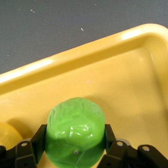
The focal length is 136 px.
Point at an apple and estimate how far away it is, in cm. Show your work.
Position in the image: (76, 131)
Edges: (45, 132), (104, 133)
Size in pixels = √((104 - 45)² + (133 - 132)²) = 59 px
Actual size ≈ 5.8 cm
Depth = focal length × actual size / size in pixels = 136 × 5.8 / 59 = 13.4 cm
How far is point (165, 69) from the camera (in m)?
0.182
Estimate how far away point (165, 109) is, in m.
0.197
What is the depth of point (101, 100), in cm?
20.3
